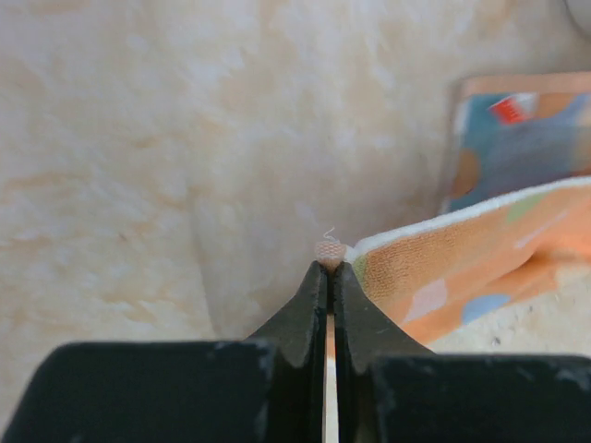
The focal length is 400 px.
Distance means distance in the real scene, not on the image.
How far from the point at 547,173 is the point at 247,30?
277 mm

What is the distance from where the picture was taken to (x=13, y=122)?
1.151ft

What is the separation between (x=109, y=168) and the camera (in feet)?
1.141

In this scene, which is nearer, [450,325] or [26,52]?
[450,325]

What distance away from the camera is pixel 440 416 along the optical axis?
2.9 centimetres

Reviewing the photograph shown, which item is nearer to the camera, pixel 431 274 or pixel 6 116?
pixel 431 274

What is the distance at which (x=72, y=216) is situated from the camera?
0.350m

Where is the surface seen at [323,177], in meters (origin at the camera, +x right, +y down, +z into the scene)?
(0.025, -0.037, 0.341)

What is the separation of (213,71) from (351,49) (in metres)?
0.119

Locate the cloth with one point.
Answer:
(525, 231)

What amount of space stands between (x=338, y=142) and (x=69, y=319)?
271 mm

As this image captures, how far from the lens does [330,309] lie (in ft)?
0.344

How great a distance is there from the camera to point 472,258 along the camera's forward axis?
18.2 cm

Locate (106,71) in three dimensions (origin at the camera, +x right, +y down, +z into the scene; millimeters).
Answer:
(-157, -126, 347)

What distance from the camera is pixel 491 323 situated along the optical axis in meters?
0.336

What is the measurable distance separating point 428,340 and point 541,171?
6.67 inches

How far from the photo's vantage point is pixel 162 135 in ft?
1.135

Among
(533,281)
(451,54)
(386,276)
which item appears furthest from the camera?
(451,54)
